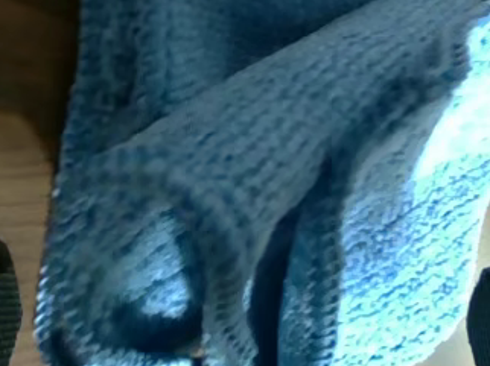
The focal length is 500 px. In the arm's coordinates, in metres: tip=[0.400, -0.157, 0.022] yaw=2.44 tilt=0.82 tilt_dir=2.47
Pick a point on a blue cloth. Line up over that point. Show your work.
Blue cloth: pixel (303, 53)
Where the gripper would land: (232, 291)
Offset right in the image: about 0.010 m
Offset up in the image: about 0.047 m
Image right, in the arm's axes = (cos(yaw), sin(yaw)) = (cos(2.44), sin(2.44)) = (-0.764, 0.645)
Image up, in the arm's axes = (-sin(yaw), cos(yaw)) = (-0.645, -0.764)
Move = offset right * image right + offset up * image up = 0.010 * (-0.764, 0.645) + 0.047 * (-0.645, -0.764) = (-0.038, -0.029) m
New position = tip + move = (0.400, -0.157) + (-0.038, -0.029) = (0.362, -0.186) m
Distance to move = sqrt((-0.038)^2 + (-0.029)^2) = 0.048 m
Already lined up (within 0.02 m)? 0.048 >= 0.02, so no
